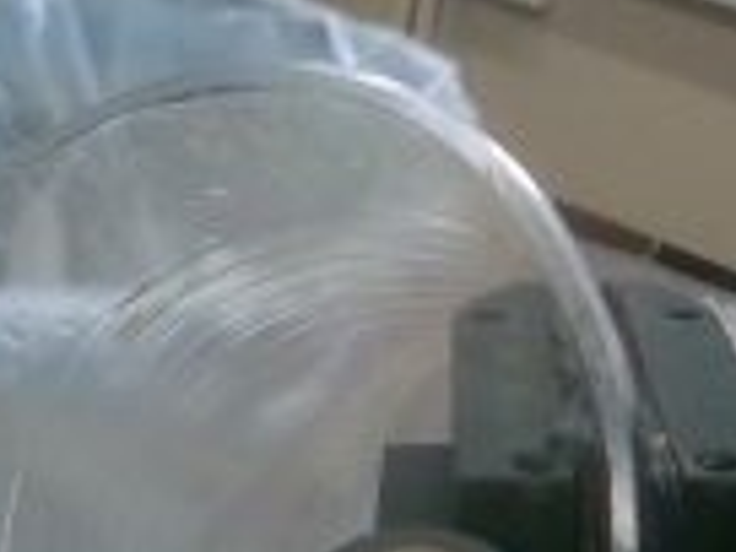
The spot at (527, 527) is at a depth of 0.08 m.
In camera coordinates, the spot at (711, 219) has a depth of 1.56 m.
Looking through the camera, the spot at (646, 67) is about 1.53 m away.
In this photo, of the spot at (251, 24) and the spot at (489, 73), the more distant one is the spot at (489, 73).
The estimated depth of the spot at (657, 89) from the camera is 1.53 m.
The camera is separated from the spot at (549, 89) by 1.62 m.
